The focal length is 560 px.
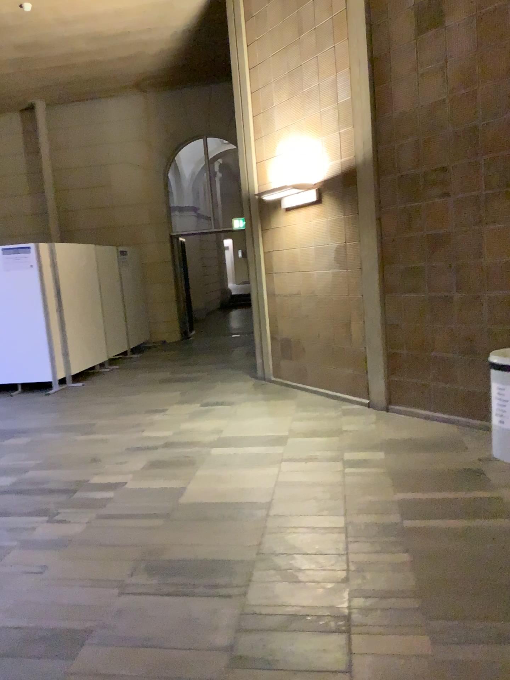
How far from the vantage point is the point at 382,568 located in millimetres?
2627

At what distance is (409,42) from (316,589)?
4138 millimetres

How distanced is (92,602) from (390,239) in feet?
12.0

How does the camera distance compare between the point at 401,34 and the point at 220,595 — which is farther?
the point at 401,34

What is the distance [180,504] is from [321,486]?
0.90m

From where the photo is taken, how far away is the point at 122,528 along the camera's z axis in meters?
3.22

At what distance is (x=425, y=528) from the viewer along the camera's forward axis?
2963 millimetres

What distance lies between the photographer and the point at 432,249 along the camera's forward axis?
15.1 ft

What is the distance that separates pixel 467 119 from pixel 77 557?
13.0ft

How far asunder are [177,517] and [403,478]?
1.46 meters

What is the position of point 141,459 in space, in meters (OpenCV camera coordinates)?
(-0.87, 0.98, 4.36)

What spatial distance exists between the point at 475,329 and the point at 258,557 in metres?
2.63

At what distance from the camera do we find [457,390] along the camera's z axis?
15.1ft

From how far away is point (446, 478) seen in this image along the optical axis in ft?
11.7

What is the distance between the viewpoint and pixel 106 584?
2.66m

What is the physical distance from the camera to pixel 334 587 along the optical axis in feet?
8.24

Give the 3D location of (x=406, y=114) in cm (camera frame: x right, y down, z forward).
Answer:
(125, -179, 463)

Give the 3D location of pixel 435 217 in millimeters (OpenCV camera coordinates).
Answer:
(1466, -925, 4547)

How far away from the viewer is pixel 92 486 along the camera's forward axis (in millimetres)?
3891
